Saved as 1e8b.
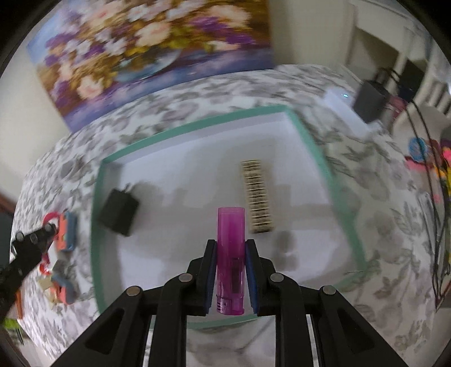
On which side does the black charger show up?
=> left
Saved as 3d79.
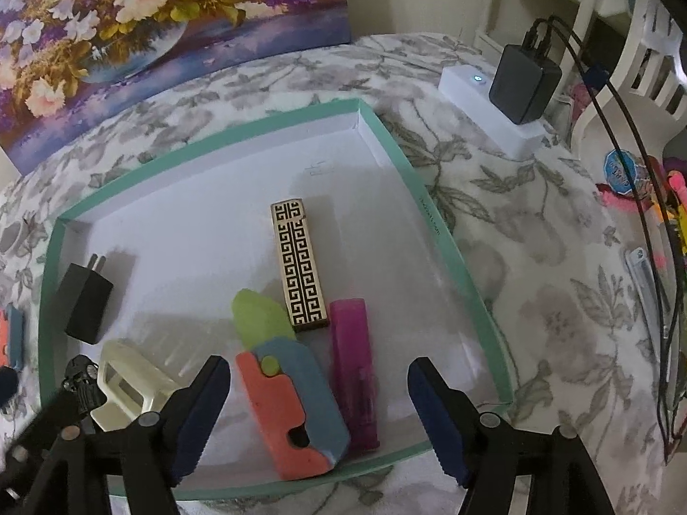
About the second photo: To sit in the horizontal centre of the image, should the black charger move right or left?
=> left
